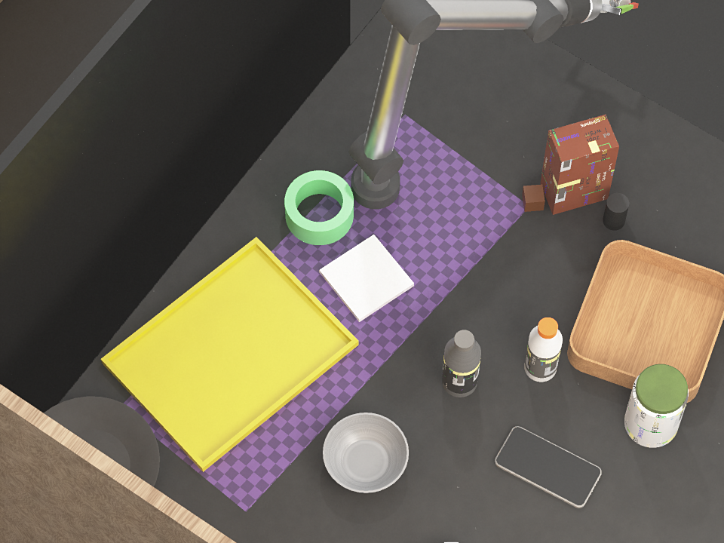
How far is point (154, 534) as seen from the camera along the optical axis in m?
3.016

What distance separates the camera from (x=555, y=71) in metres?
3.875

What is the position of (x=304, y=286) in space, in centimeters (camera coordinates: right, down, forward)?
(-9.1, 2.4, 368.2)

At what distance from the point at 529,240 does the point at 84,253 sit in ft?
2.359

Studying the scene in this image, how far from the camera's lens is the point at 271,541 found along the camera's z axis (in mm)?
3512

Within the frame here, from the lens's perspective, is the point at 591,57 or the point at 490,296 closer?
the point at 490,296

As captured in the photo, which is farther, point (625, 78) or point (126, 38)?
point (625, 78)

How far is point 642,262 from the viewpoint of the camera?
3.718 metres

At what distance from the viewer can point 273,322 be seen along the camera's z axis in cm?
366.8

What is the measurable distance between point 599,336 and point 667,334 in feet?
0.346

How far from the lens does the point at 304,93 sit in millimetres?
4302

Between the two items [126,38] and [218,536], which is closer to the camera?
[218,536]

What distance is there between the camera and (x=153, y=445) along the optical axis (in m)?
3.555

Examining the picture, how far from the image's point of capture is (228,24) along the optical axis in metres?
3.782

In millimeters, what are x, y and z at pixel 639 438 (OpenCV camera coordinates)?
(424, 255, 3559)

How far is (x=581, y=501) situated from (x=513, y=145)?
2.058 feet

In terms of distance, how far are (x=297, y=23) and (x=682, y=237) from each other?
0.799m

